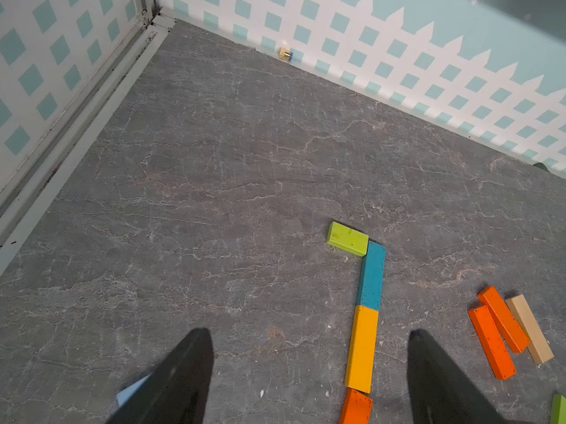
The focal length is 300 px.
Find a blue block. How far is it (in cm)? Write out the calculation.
Location: (370, 292)
Endpoints: (367, 307), (376, 244)
Size in the image = sqrt((376 - 367)**2 + (307 - 244)**2) = 64 px
Real size ~ 8.7 cm
Distance from the camera = focal length * real size / size in the image = 300 * 8.7 / 64 = 40.8 cm
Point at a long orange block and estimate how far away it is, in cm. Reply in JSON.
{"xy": [502, 366], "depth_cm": 42.5}
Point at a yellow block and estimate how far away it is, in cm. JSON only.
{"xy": [363, 334], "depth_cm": 38.4}
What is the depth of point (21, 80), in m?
0.365
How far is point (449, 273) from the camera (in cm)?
48.4
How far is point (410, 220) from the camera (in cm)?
50.7
